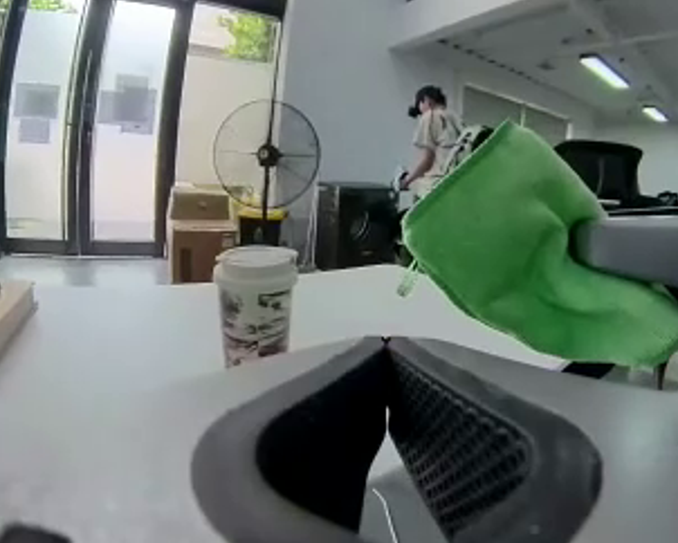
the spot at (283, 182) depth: 2.9 m
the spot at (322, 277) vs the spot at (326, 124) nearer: the spot at (322, 277)
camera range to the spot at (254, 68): 2.9 m
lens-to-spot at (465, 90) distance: 3.8 m
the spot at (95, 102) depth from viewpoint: 2.4 m
